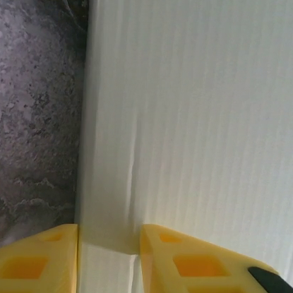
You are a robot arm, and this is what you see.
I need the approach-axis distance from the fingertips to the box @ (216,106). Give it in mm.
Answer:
17 millimetres
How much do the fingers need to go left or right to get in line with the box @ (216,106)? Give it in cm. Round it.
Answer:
Right by 3 centimetres
